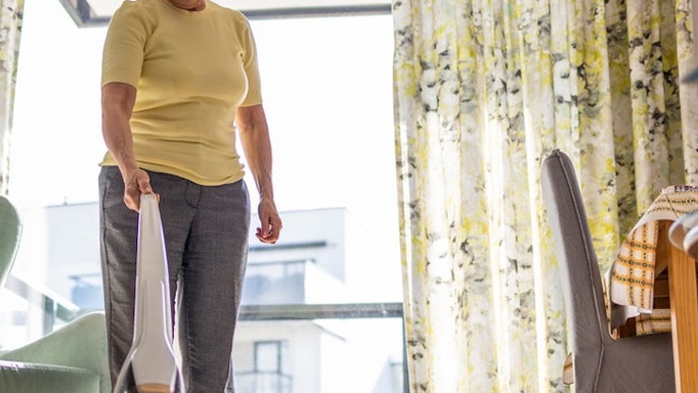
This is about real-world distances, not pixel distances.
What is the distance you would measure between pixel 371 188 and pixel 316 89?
0.42 m

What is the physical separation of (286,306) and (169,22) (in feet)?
6.39

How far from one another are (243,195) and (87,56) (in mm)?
2223

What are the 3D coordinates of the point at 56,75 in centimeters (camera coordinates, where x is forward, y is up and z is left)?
(429, 45, 108)

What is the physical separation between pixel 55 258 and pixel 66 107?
0.56 m

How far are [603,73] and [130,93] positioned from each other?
195cm

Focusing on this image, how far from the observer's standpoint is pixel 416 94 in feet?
12.5

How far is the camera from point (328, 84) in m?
4.30

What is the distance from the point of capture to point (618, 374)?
235 cm

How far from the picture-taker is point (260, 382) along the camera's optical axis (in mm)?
4071

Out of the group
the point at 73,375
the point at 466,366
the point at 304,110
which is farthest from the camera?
the point at 304,110

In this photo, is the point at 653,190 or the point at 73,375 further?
the point at 653,190

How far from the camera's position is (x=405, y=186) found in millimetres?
3735

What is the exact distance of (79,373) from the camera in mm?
2832

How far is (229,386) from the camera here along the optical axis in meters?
2.24

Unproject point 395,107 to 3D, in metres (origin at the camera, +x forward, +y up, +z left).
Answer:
(3.81, 0.29, -0.15)

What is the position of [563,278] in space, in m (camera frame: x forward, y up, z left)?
(2.47, -0.17, -0.45)

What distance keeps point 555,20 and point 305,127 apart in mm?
1002

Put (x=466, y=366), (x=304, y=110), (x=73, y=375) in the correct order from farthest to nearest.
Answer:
(x=304, y=110), (x=466, y=366), (x=73, y=375)

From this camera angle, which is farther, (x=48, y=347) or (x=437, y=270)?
(x=437, y=270)

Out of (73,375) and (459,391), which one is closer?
(73,375)

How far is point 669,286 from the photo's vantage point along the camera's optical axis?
206cm

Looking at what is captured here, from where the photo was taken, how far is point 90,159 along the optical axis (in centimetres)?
426
